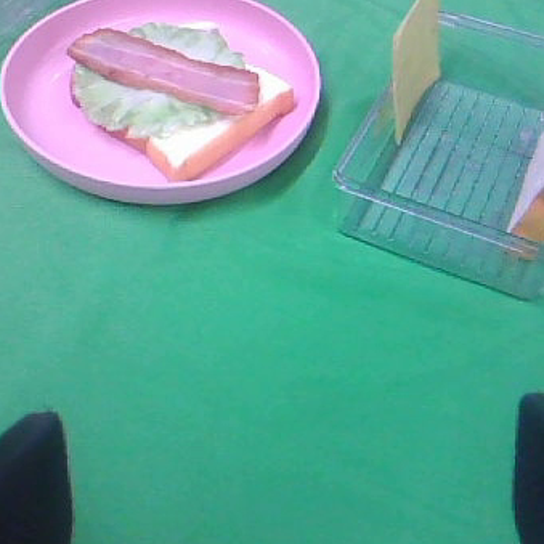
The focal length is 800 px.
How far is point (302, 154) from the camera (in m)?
0.520
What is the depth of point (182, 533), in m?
0.357
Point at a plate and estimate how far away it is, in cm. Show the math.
Pixel: (79, 151)
Edge pixels: (0, 94), (318, 94)
Apparent size = 318 - 0 = 318 px
Physical size: about 20.0 cm
Depth = focal length * physical size / apparent size = 800 * 20.0 / 318 = 50.3 cm
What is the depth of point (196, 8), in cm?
59.1
